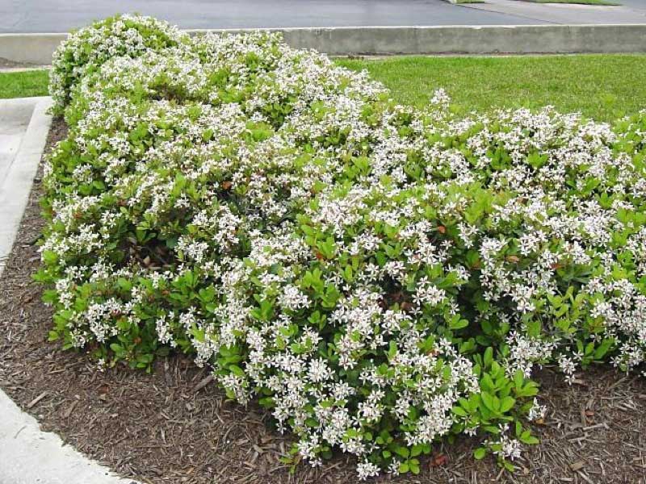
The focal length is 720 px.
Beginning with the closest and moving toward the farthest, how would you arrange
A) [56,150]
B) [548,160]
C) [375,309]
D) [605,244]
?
[375,309]
[605,244]
[548,160]
[56,150]

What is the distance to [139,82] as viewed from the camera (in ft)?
19.4

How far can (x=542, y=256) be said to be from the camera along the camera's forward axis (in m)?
3.16

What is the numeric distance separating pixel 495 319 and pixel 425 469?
768mm

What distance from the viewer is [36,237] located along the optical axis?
17.0ft

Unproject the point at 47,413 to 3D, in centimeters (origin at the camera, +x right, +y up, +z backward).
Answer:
(-133, -83, -348)

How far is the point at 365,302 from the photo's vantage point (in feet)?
9.97

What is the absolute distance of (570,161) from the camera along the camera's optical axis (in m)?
4.22

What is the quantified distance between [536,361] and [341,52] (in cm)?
986

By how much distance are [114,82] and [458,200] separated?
3.94 metres

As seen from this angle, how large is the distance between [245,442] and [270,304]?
24.6 inches

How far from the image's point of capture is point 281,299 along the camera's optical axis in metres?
3.12

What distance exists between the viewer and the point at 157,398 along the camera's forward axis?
3.50 m

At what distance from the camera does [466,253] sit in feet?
10.7

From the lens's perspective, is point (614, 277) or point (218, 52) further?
point (218, 52)

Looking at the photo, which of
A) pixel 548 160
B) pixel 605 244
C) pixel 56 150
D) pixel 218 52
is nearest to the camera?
pixel 605 244

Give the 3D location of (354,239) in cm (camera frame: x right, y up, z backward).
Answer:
(14, 1, -333)

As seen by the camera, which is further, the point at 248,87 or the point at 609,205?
the point at 248,87

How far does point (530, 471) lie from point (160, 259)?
7.41ft

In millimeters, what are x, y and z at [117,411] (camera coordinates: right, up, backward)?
(-987, -817, -3457)

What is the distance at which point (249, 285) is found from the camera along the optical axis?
3336 millimetres

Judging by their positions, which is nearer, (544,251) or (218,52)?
(544,251)

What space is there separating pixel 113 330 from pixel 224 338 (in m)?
0.79
